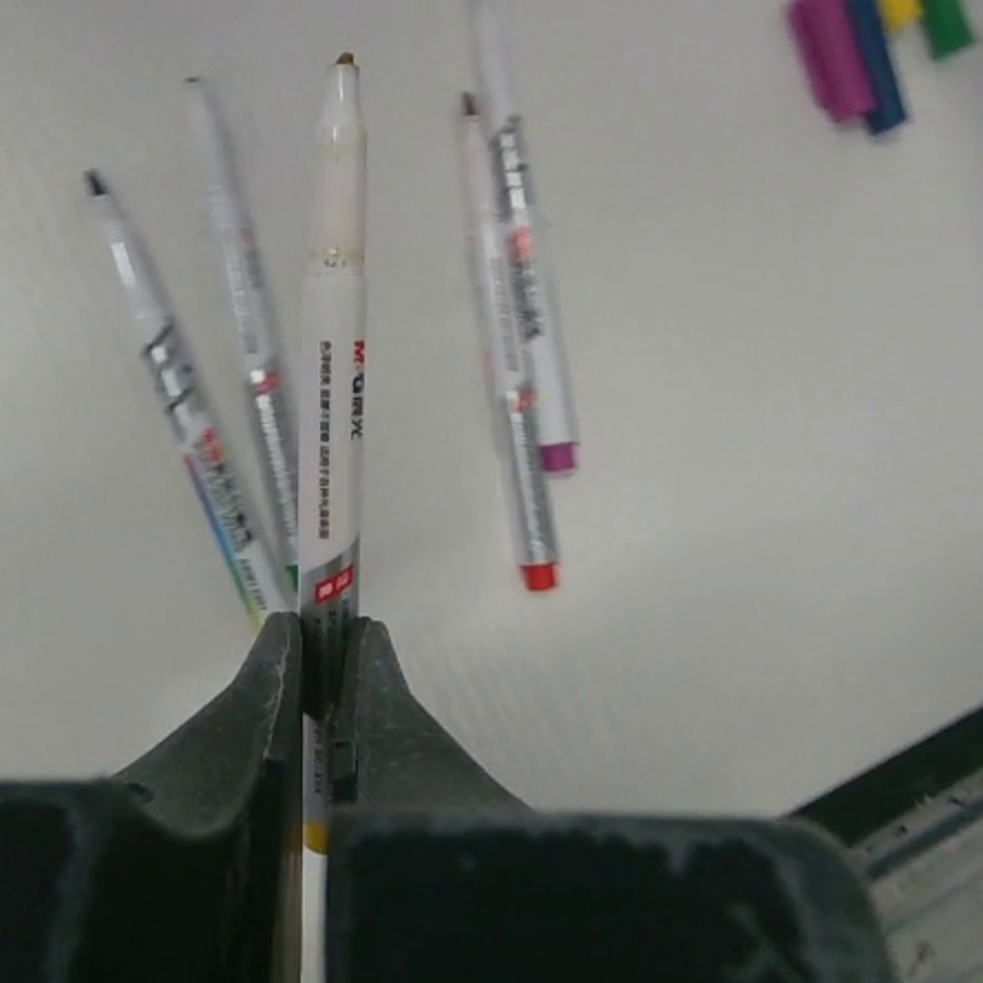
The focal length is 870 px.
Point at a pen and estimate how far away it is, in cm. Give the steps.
Position in the image: (509, 376)
Endpoints: (468, 93), (541, 591)
Span in pixels = sqrt((541 - 468)**2 + (591 - 93)**2) = 503 px
Physical span ~ 13.6 cm
Depth = focal length * physical span / span in pixels = 870 * 13.6 / 503 = 23.5 cm
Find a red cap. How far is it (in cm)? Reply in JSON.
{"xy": [542, 579], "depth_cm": 23.6}
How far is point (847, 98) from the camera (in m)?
0.258
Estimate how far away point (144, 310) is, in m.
0.212
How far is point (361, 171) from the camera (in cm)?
12.7
